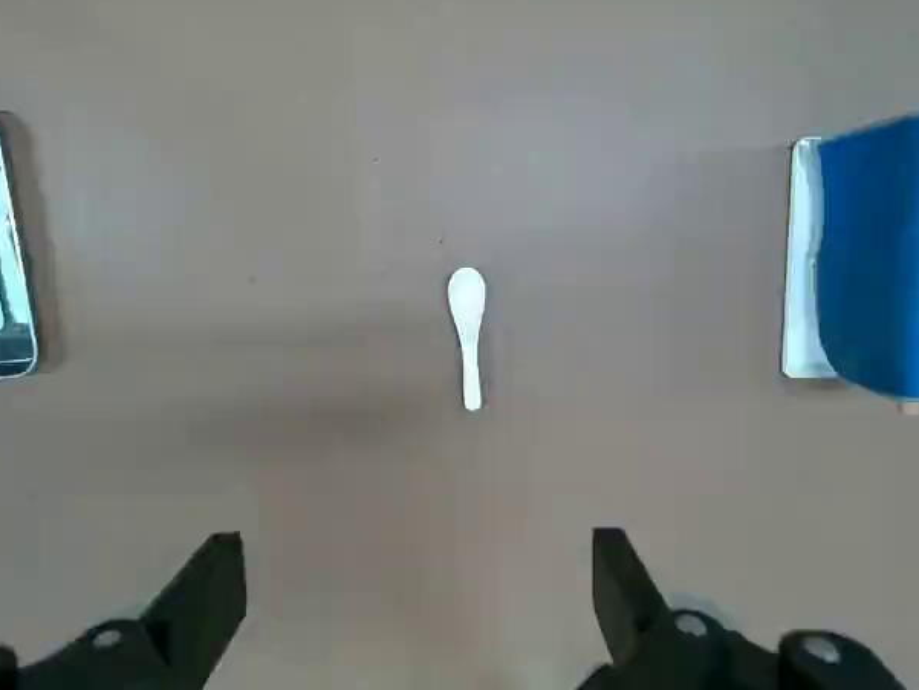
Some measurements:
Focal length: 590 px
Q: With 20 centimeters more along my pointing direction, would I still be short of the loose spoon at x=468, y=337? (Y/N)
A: Y
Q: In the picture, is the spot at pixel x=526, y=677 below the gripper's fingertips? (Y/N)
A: Y.
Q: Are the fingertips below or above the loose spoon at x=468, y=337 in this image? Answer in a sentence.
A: In the image, the fingertips are below the loose spoon at x=468, y=337.
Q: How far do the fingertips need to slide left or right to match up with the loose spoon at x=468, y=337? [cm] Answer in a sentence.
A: Compared with the fingertips, the loose spoon at x=468, y=337 sits off to the side by 1.9 centimeters to the right.
